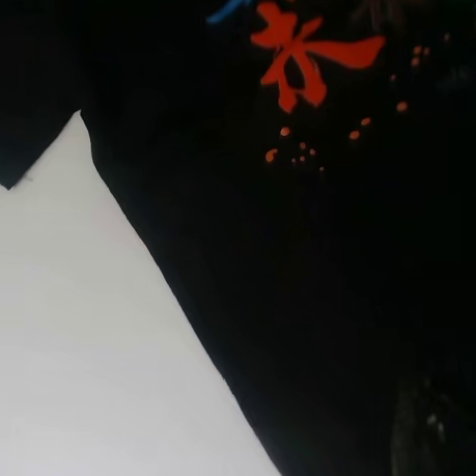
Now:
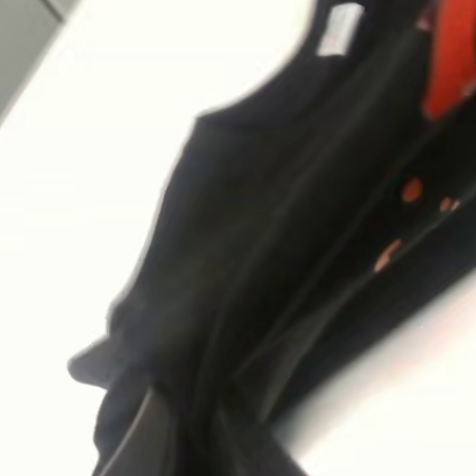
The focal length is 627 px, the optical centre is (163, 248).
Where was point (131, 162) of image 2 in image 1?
out of view
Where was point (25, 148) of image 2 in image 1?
out of view
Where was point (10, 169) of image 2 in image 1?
out of view
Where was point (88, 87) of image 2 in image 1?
out of view
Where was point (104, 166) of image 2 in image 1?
out of view
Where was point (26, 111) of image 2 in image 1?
out of view
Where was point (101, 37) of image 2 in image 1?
out of view
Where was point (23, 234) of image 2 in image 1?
out of view
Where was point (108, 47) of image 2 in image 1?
out of view
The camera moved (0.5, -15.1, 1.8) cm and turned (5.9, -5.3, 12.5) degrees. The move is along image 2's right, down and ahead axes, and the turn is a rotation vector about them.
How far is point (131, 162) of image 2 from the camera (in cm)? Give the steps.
In image 1: out of view, so can't triangulate
Depth ≈ 38.6 cm
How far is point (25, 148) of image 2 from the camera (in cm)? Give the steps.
In image 1: out of view, so can't triangulate
Depth ≈ 41.0 cm
